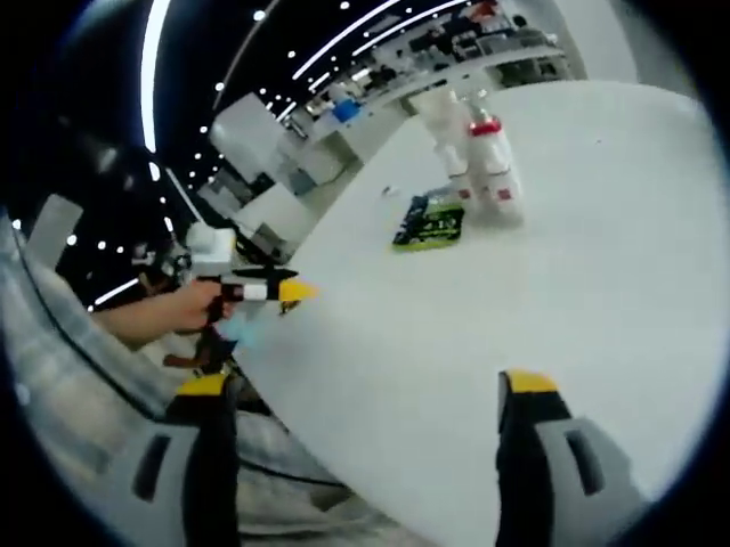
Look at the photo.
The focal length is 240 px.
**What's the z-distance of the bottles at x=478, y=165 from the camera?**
The bottles at x=478, y=165 sit about 0.238 m away.

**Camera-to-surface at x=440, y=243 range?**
Maybe 0.319 m.

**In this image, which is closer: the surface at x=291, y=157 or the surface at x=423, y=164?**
The surface at x=423, y=164 is nearer.

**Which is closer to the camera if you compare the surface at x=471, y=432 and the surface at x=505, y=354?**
The closer one is the surface at x=471, y=432.

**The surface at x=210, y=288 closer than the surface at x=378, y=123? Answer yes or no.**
yes

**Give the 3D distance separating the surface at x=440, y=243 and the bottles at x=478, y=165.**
roughly 0.120 m

